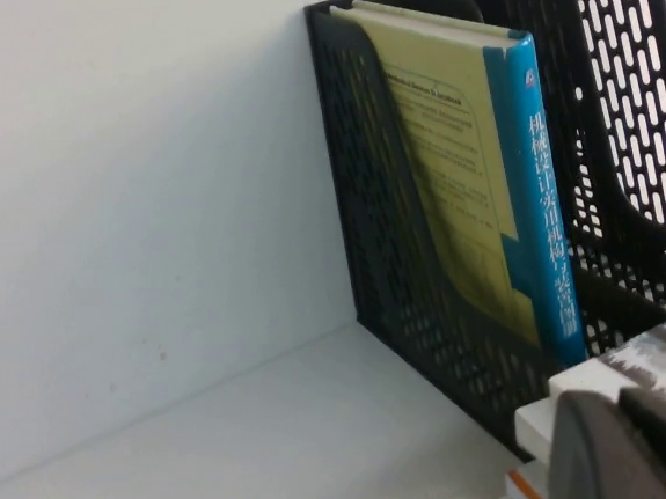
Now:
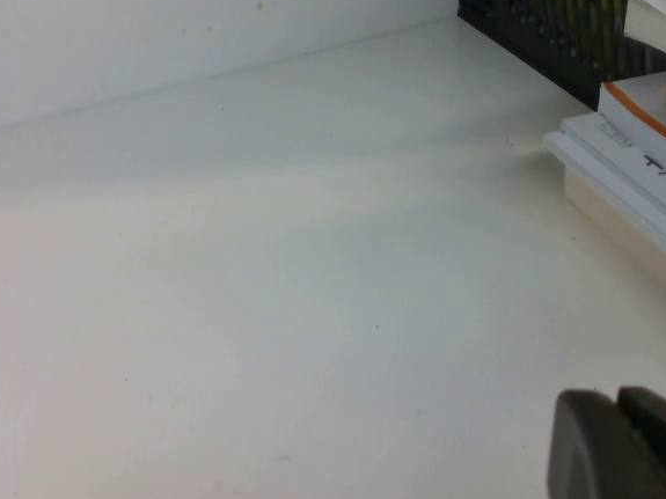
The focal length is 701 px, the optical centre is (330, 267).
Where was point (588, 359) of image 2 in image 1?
out of view
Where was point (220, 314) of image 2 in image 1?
out of view
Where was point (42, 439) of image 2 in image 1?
out of view
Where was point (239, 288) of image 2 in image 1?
out of view
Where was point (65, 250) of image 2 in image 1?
out of view
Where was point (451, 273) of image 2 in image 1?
out of view
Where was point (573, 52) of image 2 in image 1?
[471, 383]
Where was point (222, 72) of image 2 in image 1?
[129, 423]
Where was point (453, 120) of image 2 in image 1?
[368, 468]
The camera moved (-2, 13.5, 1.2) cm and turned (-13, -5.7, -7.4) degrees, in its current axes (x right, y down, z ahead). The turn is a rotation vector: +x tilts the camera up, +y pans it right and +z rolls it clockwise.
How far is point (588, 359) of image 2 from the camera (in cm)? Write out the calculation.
In image 1: out of view, so can't triangulate
Depth ≈ 31.7 cm
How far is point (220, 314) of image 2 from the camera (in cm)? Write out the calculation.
In image 1: out of view, so can't triangulate
Depth ≈ 35.3 cm
